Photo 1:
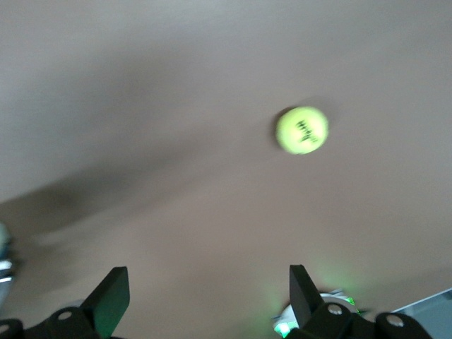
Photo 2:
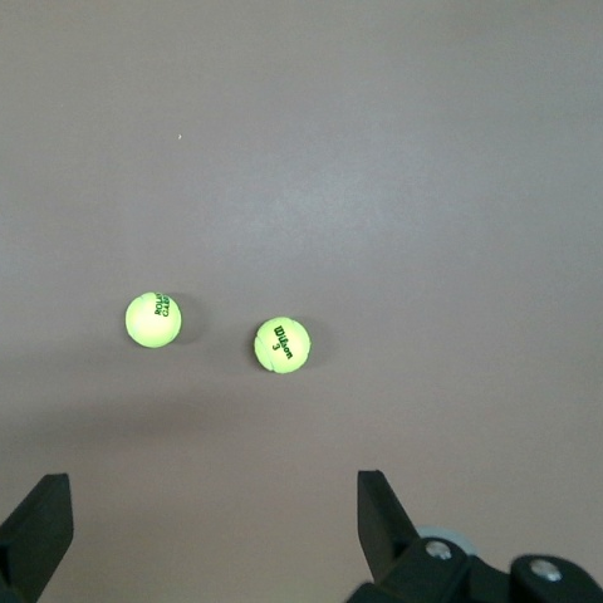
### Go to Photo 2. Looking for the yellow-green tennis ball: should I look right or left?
Left

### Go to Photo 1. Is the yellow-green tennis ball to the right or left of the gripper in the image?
Right

